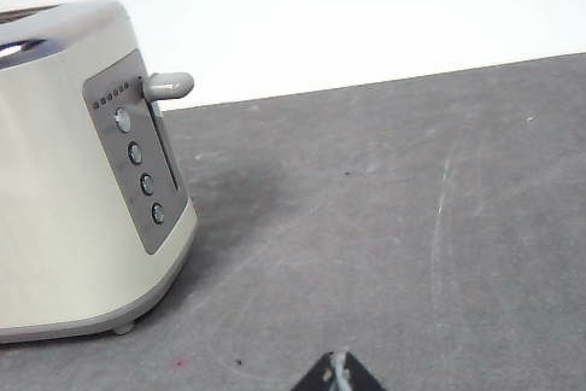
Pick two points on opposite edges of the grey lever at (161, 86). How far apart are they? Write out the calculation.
Physical size ≈ 3.2 cm
Opposite edges: (142, 89), (194, 82)
Size in the image = √((194 − 142)² + (89 − 82)²) = 52 px
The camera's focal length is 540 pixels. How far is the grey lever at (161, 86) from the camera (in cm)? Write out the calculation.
Depth = focal length × physical size / size in the image = 540 × 3.2 / 52 = 33.2 cm
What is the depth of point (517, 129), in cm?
54.4
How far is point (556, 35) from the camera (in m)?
0.698
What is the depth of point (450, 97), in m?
0.656
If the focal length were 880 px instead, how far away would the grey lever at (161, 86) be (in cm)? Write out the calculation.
Depth = focal length × physical size / size in the image = 880 × 3.2 / 52 = 54.2 cm
